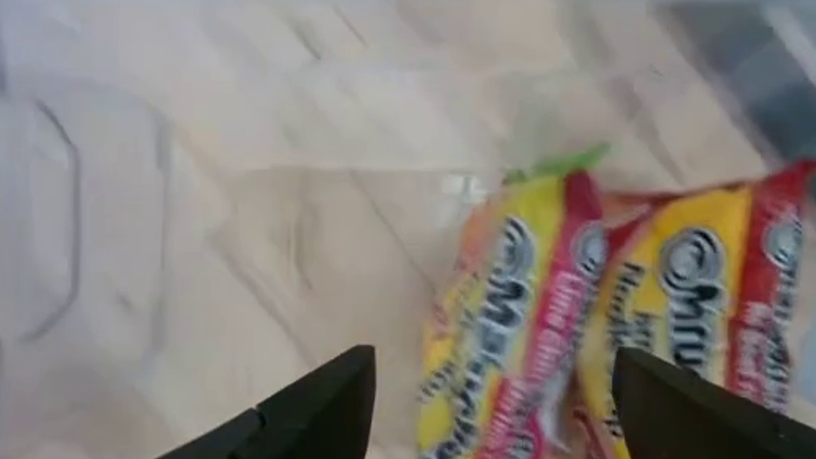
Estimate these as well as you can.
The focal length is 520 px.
what sideways move puts the gripper in line with the packet @ (695, 303)? right: 7.0cm
What's the approach distance from the fingertips to the packet @ (695, 303)? 5.9cm
